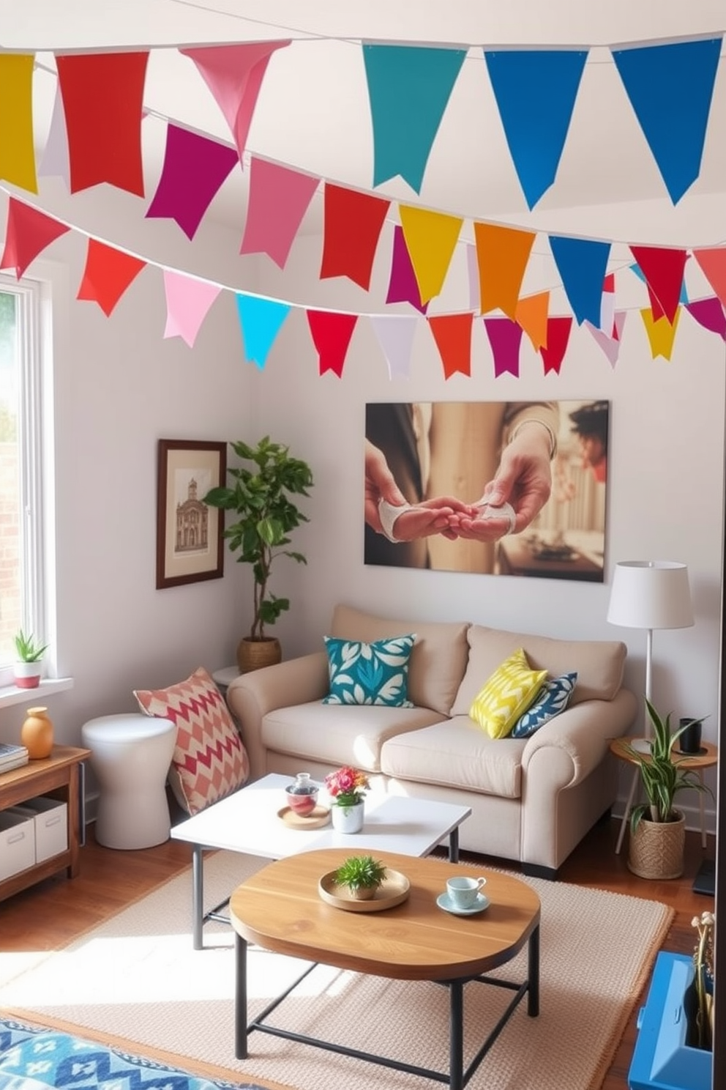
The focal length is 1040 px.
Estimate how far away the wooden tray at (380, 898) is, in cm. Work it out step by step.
Edge pixels: (318, 894), (409, 888)
True size ≈ 24.4 cm
Apparent size = √((409 - 318)² + (894 - 888)²) = 91 px
Depth = focal length · true size / apparent size = 1040 · 24.4 / 91 = 278.9 cm
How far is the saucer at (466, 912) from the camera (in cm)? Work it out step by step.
Edge pixels: (436, 904), (489, 906)
True size ≈ 14.1 cm
Apparent size = √((489 - 436)² + (906 - 904)²) = 53 px
Depth = focal length · true size / apparent size = 1040 · 14.1 / 53 = 276.7 cm
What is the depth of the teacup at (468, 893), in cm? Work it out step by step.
Edge pixels: (446, 884), (486, 884)
True size ≈ 10.7 cm
Apparent size = 486 - 446 = 40 px
Depth = focal length · true size / apparent size = 1040 · 10.7 / 40 = 278.2 cm
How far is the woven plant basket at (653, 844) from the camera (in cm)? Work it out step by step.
Edge pixels: (644, 816), (644, 879)
True size ≈ 24.0 cm
Apparent size = 879 - 816 = 63 px
Depth = focal length · true size / apparent size = 1040 · 24.0 / 63 = 396.2 cm
